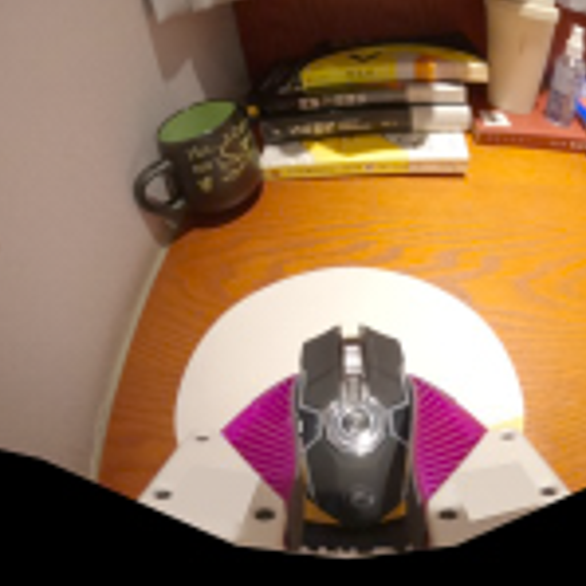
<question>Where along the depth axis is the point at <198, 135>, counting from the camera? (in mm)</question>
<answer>255 mm, roughly.</answer>
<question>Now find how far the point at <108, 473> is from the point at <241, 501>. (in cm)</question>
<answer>My estimate is 21 cm.</answer>
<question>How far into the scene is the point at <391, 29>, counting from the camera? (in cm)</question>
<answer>It's roughly 36 cm from the lens.</answer>
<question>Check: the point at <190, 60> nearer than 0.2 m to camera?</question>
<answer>no</answer>
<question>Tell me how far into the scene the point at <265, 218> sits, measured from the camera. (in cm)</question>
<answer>32 cm.</answer>
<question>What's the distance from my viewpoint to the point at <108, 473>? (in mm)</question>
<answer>About 211 mm from the camera.</answer>
